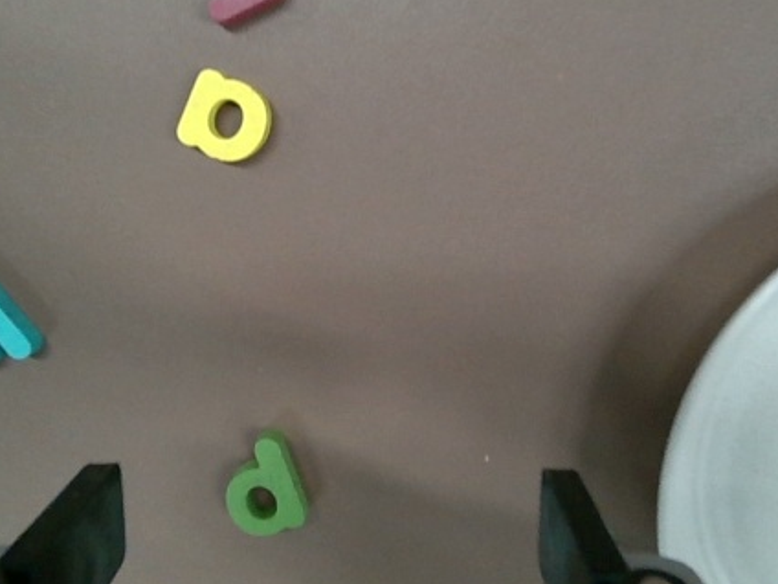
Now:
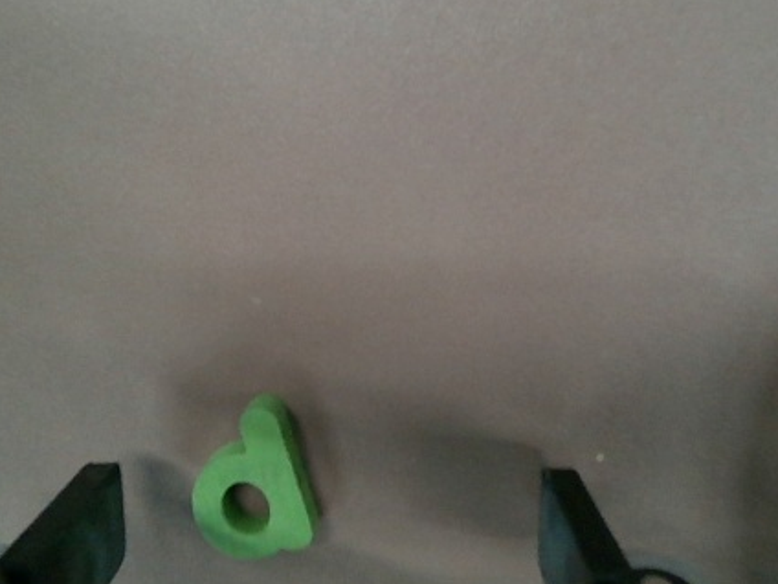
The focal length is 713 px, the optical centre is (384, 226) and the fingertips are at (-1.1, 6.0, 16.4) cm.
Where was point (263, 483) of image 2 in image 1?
[271, 486]
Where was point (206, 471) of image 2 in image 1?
[233, 480]
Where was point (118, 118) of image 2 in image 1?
[165, 256]
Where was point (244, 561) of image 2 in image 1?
[262, 535]
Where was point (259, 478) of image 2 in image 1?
[268, 483]
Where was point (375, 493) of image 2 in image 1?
[344, 490]
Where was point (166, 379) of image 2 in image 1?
[205, 422]
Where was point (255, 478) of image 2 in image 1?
[266, 483]
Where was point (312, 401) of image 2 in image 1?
[303, 433]
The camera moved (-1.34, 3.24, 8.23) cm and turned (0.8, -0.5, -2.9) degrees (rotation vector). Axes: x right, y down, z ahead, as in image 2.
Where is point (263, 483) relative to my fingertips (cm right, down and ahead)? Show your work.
Same point in image 1: (271, 486)
Lens distortion: small
With the camera's turn undone = (271, 486) rotated by (-0.8, 0.5, 2.9) degrees = (264, 491)
Disparity in y = 491 - 483 = 8 px, too small to triangulate
Depth by eye ≈ 14.8 cm
Right of the camera = (x - centre x) * depth / focal length = (263 - 384) * 14.8 / 713 = -2.5 cm
Down from the camera = (y - centre y) * depth / focal length = (483 - 226) * 14.8 / 713 = 5.3 cm
Offset = (right, down, depth) - fingertips = (-2.5, 5.3, 14.8) - (-1.1, 6.0, 16.4) = (-1.4, -0.7, -1.6) cm
Between the fingers? yes
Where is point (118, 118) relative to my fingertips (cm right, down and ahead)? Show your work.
Same point in image 1: (165, 256)
Lens distortion: small
With the camera's turn undone = (165, 256) rotated by (-0.8, 0.5, 2.9) degrees = (170, 255)
Disparity in y = 255 - 118 = 137 px
Pixels from centre = 255 - 226 = 29 px
Depth = (focal length * move down - pixels from centre * move ahead) / disparity = (713 * 3.24 - 29 * 8.23) / 137 = (2310.12 - 238.67) / 137 = 2071.45 / 137 = 15.1 cm
Right of the camera = (x - centre x) * depth / focal length = (118 - 384) * 15.1 / 713 = -5.6 cm
Down from the camera = (y - centre y) * depth / focal length = (118 - 226) * 15.1 / 713 = -2.3 cm
Offset = (right, down, depth) - fingertips = (-5.6, -2.3, 15.1) - (-1.1, 6.0, 16.4) = (-4.5, -8.3, -1.3) cm
Between the fingers? no
